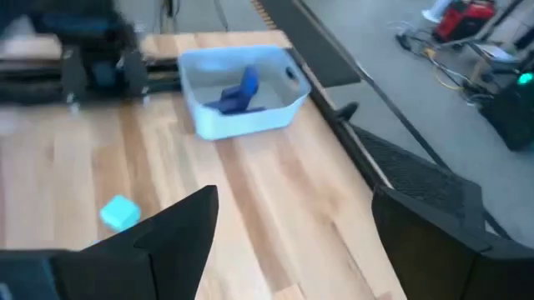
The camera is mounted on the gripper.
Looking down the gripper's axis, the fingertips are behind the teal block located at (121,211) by 0.178 meters.
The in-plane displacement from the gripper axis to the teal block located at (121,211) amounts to 0.188 meters to the left and 0.123 meters down.
